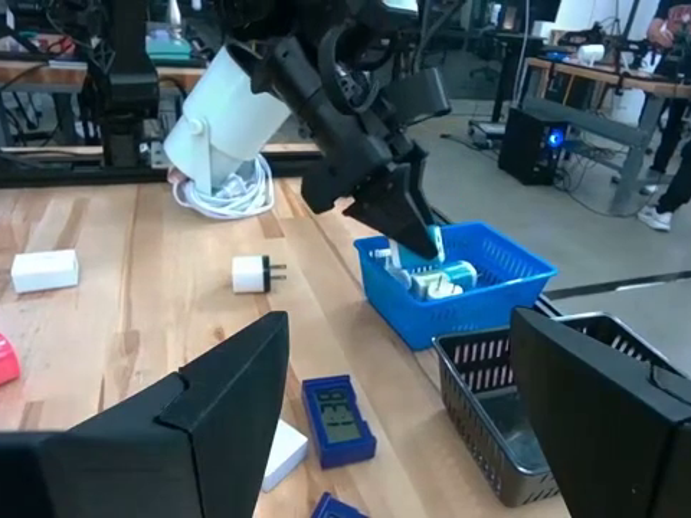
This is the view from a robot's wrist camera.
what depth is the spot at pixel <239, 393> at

Roughly 0.076 meters

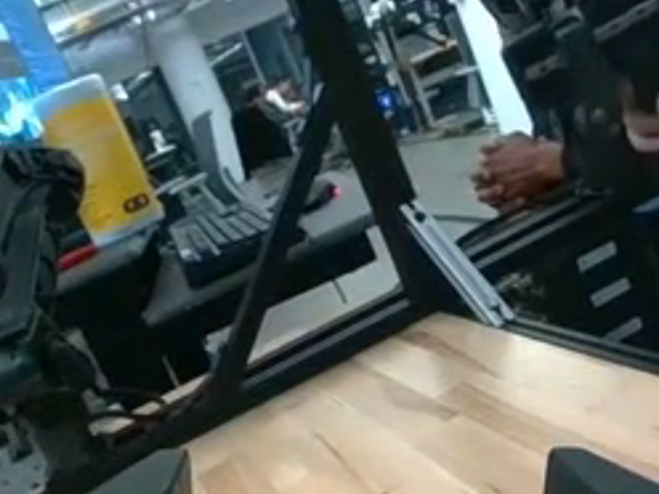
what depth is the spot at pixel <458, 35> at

Roughly 4.374 meters

